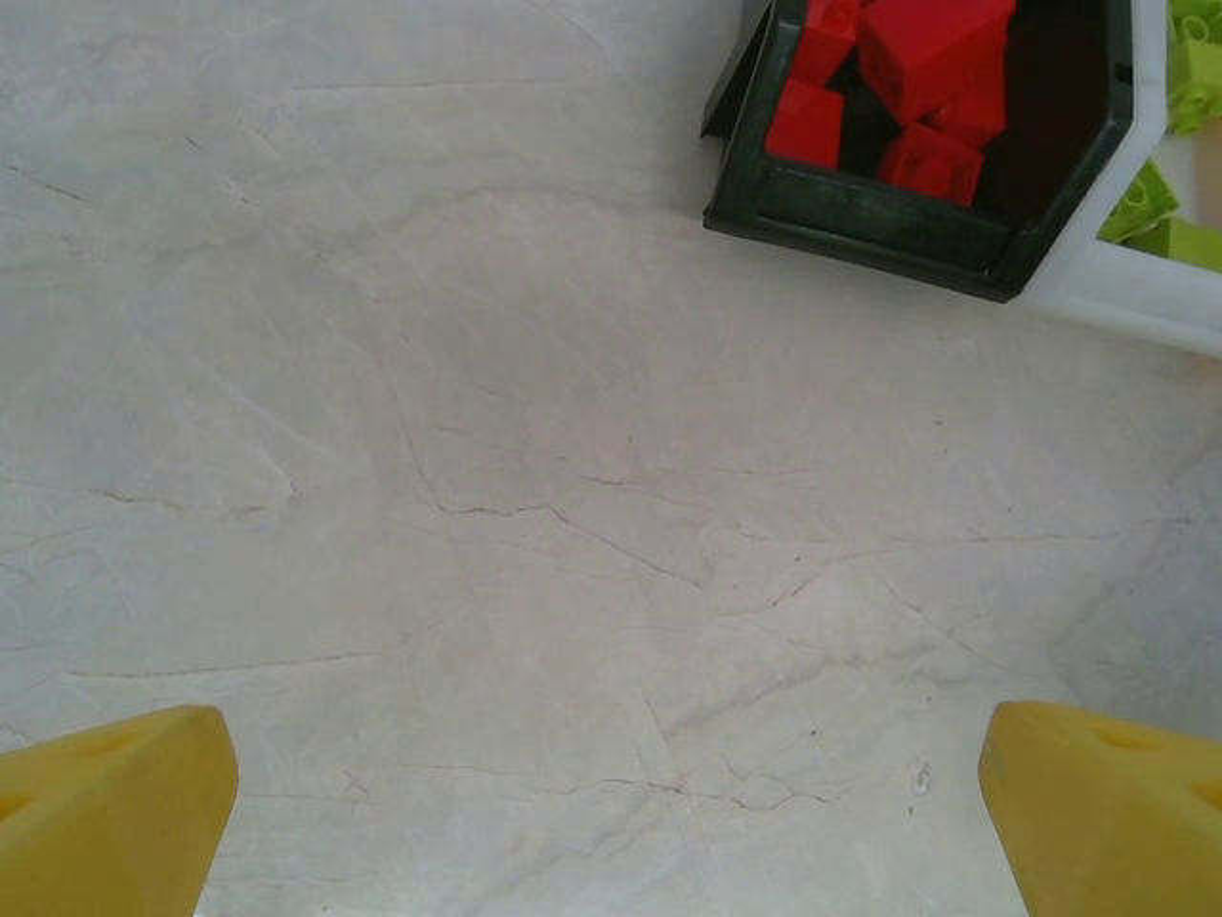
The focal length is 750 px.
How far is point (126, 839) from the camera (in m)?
0.074
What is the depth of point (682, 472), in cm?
26.6
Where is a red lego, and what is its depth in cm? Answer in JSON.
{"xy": [927, 48], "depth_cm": 25.7}
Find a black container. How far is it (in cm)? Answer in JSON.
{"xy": [1072, 46], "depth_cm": 25.5}
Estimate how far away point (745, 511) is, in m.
0.268
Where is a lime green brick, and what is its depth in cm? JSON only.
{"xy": [1177, 239], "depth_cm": 28.5}
